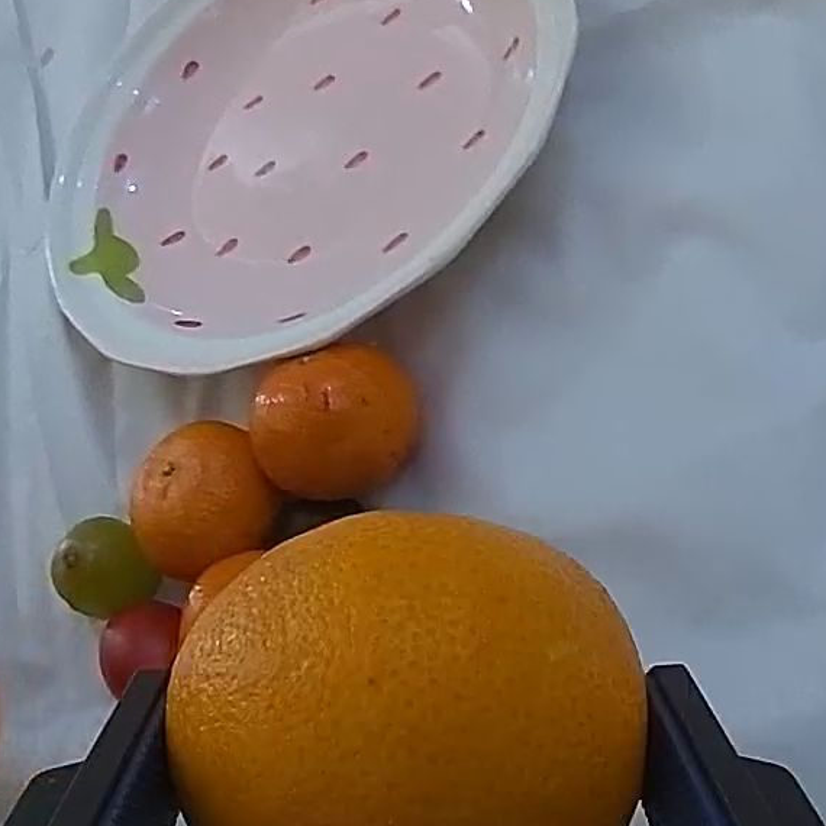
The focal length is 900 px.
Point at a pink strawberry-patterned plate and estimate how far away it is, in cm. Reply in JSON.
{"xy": [313, 123], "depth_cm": 29.3}
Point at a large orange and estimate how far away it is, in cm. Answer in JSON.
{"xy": [410, 706], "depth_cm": 8.8}
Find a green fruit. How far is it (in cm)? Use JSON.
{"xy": [103, 576], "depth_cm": 24.4}
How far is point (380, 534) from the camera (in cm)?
10.3
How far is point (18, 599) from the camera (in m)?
0.27
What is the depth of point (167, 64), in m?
0.32
